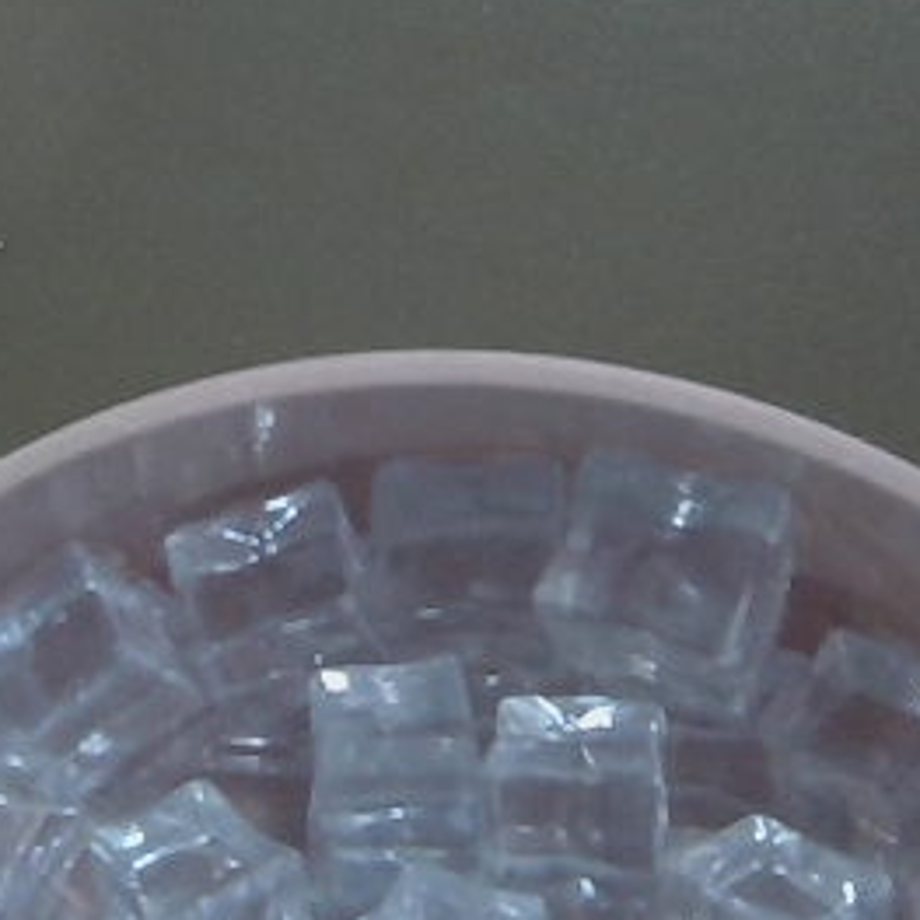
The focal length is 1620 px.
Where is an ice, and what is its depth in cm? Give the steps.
Pixel: (659, 596)
Edge pixels: (559, 557), (780, 612)
Apparent span = sqrt((780 - 559)**2 + (612 - 557)**2) = 228 px
Actual span ~ 2.6 cm
Distance = focal length * actual span / apparent span = 1620 * 2.6 / 228 = 18.5 cm
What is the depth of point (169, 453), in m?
0.170
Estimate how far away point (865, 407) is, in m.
0.254
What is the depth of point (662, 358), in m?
0.257
